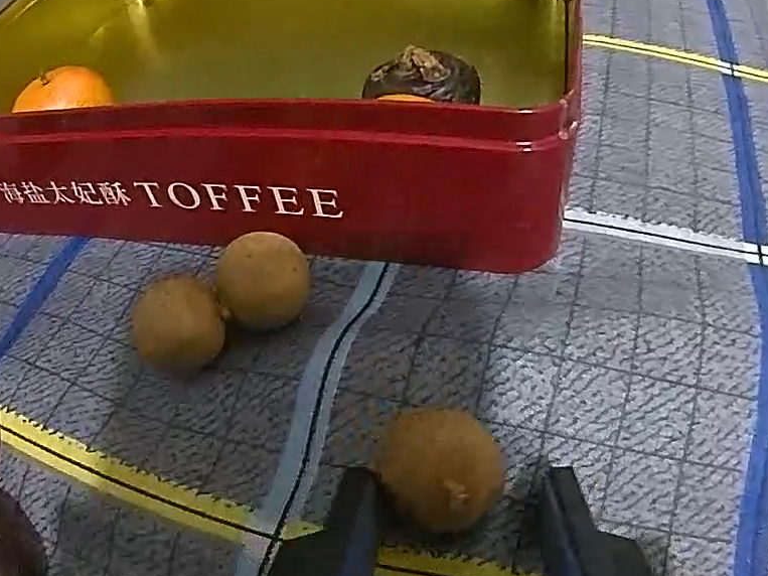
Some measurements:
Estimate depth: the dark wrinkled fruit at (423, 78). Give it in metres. 0.175 m
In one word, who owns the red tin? I can't tell who owns the tin from the photo.
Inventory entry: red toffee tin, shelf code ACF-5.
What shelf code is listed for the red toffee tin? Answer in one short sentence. The shelf code listed for the red toffee tin is ACF-5.
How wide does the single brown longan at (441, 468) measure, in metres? 0.023 m
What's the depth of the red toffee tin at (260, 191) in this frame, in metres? 0.151 m
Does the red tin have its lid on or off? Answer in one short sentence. The lid is off the red tin.
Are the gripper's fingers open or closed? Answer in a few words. Open, with the fingers apart.
